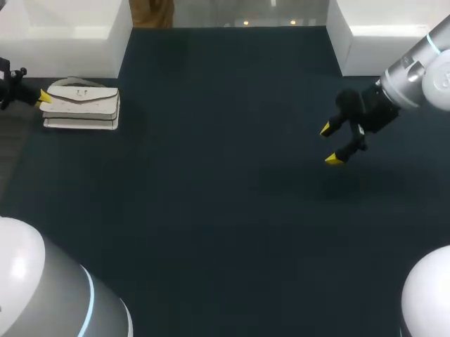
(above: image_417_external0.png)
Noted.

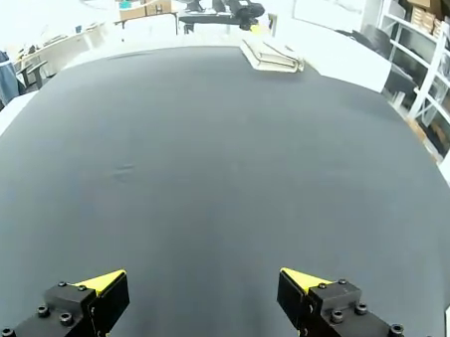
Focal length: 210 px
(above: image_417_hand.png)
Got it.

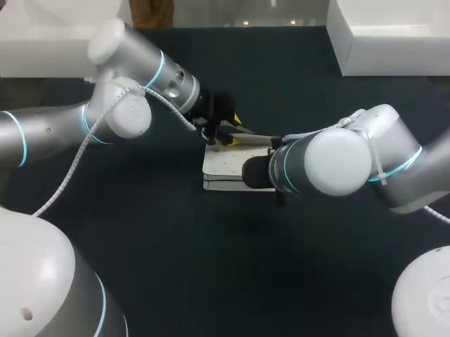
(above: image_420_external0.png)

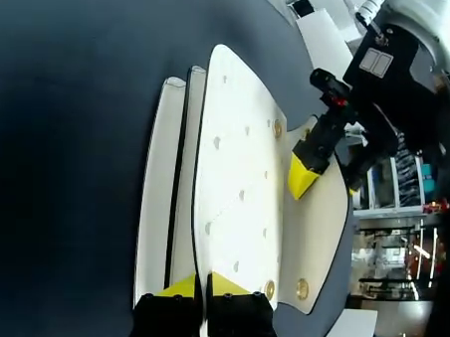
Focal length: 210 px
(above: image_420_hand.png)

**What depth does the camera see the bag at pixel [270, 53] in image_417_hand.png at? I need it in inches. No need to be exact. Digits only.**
22

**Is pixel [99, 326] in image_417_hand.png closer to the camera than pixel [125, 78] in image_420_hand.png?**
yes

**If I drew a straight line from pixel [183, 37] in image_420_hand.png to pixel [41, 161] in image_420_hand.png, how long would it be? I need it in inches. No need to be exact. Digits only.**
7

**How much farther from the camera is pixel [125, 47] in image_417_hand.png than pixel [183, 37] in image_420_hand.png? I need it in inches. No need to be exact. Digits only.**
21

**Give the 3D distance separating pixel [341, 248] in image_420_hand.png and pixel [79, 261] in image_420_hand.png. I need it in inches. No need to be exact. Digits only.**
24

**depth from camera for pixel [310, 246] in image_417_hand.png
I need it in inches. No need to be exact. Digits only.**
9

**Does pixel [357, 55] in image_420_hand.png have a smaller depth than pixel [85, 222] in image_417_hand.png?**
yes

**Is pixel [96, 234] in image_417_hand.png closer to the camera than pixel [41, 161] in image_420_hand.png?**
no

